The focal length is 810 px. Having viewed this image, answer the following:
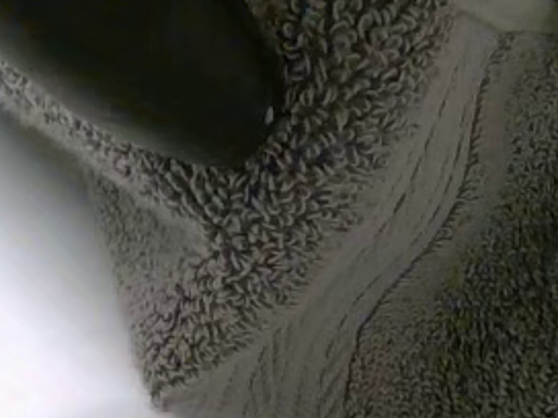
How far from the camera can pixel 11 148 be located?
35.3 cm

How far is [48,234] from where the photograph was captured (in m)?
0.326

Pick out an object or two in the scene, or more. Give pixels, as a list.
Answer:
- towel [489, 357]

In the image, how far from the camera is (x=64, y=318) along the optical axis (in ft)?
0.992

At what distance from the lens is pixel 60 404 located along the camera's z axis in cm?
28.0
